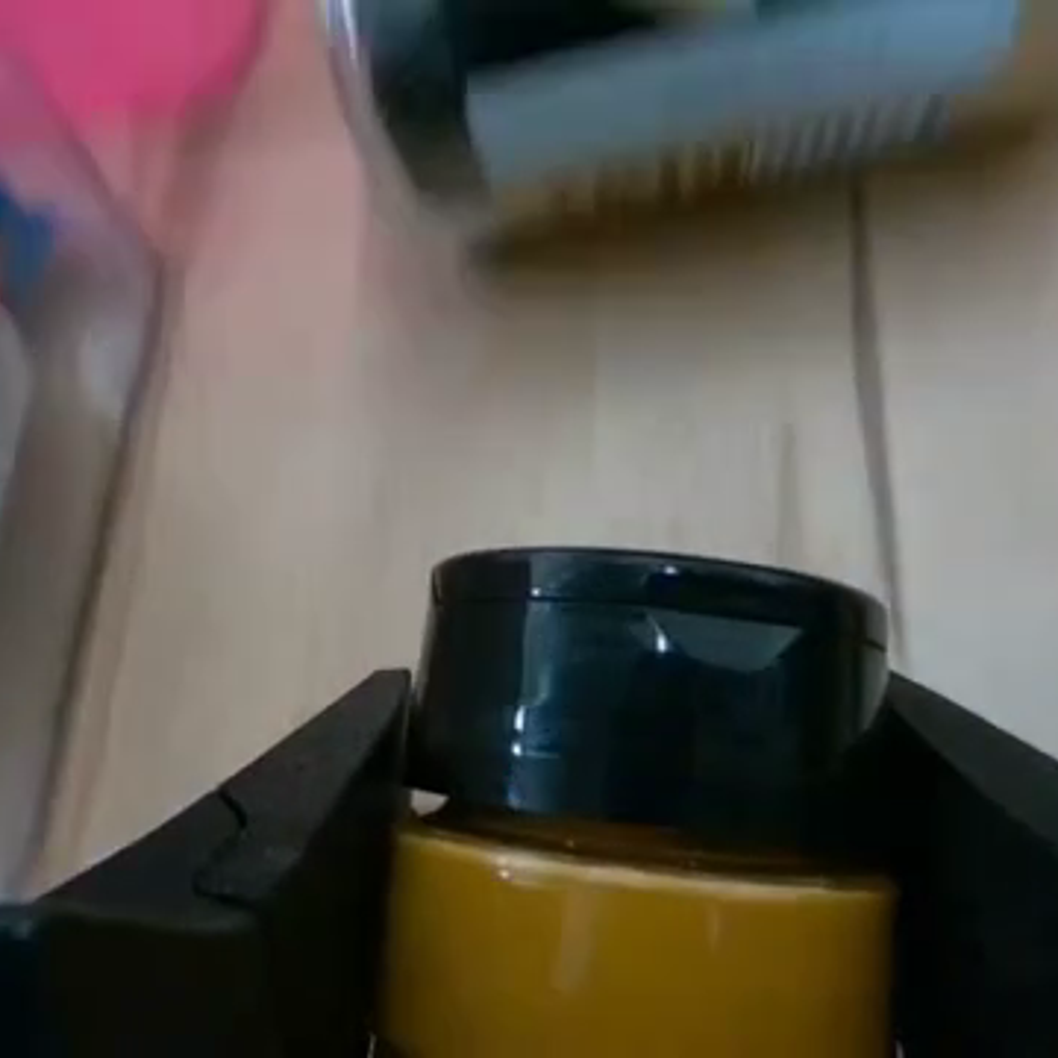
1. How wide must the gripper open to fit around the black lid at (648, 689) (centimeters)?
2 cm
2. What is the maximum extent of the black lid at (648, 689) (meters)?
0.04 m
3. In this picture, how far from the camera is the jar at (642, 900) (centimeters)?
7 cm
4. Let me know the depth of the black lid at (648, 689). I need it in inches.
3 in
